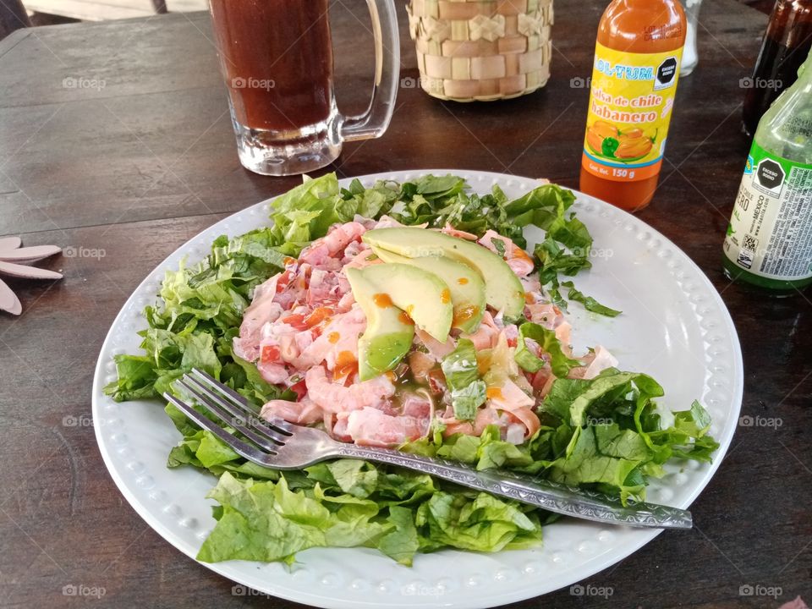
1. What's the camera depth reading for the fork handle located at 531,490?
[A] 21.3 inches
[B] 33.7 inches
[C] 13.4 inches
C
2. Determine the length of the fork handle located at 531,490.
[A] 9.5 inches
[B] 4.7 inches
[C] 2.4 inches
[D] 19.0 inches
B
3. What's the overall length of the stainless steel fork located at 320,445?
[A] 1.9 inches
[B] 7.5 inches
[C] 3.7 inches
B
